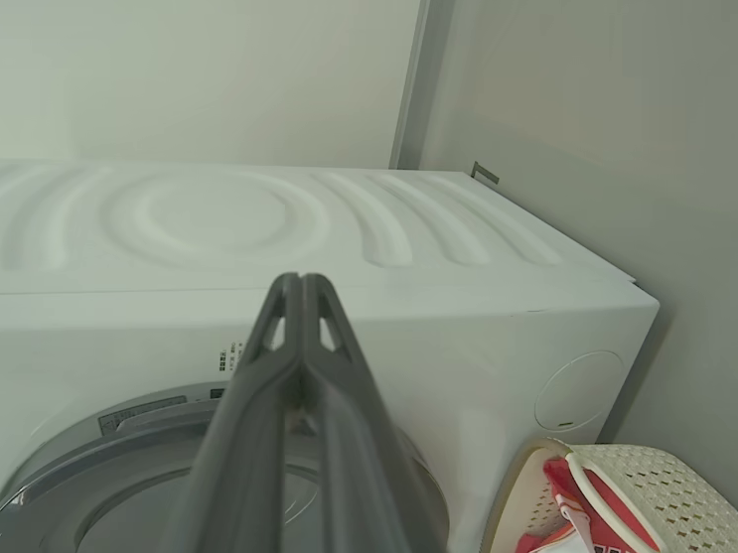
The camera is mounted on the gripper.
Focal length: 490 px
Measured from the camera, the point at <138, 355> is 254 millimetres away.
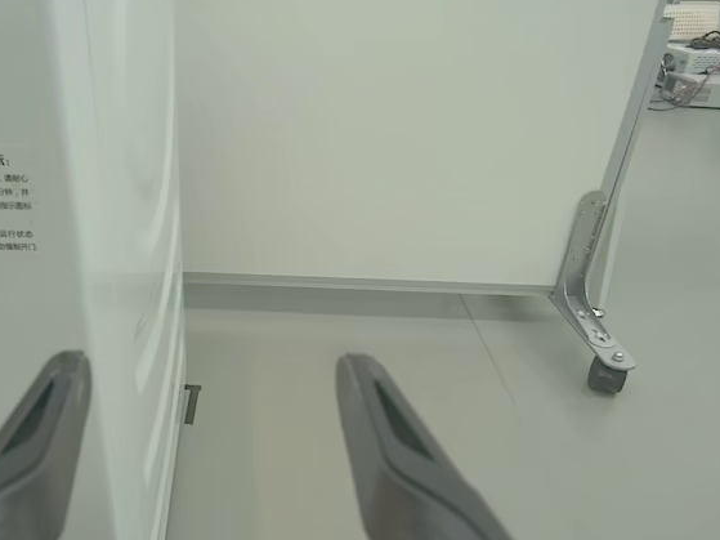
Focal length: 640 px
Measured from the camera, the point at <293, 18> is 822 millimetres away.
